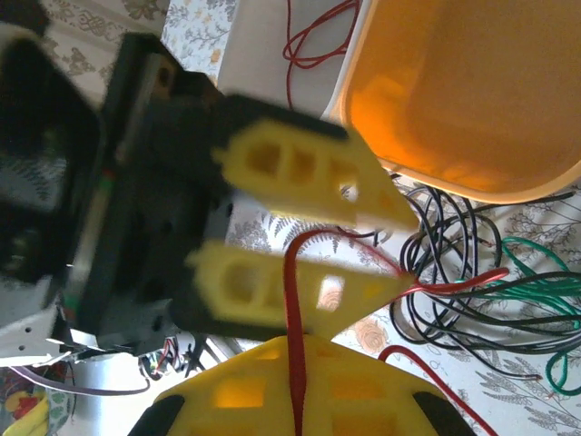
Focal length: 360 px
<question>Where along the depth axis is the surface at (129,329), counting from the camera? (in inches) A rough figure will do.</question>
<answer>~4 in.</answer>
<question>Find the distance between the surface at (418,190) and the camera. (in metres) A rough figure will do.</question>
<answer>~0.29 m.</answer>
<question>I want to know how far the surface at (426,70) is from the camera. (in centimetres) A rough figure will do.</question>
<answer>~29 cm.</answer>
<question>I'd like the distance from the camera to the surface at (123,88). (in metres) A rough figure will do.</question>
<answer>~0.10 m.</answer>
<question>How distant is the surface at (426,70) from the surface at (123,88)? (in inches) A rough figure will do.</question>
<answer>~10 in.</answer>
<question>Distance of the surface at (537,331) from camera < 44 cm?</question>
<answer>Yes.</answer>
